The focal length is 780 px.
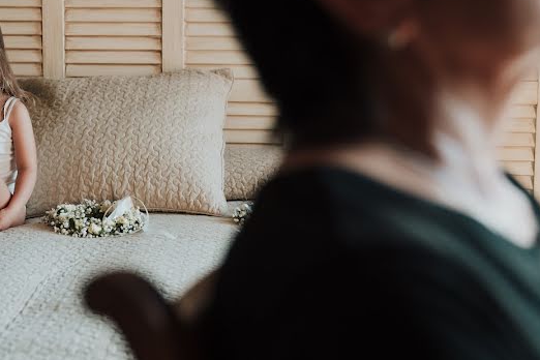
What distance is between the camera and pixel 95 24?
9.39 feet

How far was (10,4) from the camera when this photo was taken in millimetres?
2841

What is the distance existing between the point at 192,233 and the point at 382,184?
1711 mm

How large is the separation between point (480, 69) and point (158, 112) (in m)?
2.04

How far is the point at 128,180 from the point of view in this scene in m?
2.35

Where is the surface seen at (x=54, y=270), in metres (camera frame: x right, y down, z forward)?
(-0.48, 0.20, 1.73)

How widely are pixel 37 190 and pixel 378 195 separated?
2.15 metres

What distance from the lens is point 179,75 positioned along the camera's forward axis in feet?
8.73

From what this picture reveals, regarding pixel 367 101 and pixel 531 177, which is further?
pixel 531 177

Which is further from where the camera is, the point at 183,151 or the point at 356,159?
the point at 183,151

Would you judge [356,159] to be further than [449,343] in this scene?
Yes

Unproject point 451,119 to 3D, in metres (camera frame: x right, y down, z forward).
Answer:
(0.11, -0.04, 0.49)

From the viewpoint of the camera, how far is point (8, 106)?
2.46 m

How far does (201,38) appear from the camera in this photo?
2.87 metres

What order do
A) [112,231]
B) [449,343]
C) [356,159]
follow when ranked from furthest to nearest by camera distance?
[112,231] > [356,159] > [449,343]

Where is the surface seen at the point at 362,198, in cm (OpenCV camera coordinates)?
(5, 1, 42)

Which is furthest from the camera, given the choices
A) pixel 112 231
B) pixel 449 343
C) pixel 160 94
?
pixel 160 94

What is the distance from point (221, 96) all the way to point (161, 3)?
486mm

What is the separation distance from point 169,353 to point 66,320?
0.98 m

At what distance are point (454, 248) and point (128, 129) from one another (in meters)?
2.06

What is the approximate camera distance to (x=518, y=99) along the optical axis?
2.84 meters

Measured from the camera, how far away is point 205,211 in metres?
2.39

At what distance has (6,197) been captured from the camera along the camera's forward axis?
7.70ft
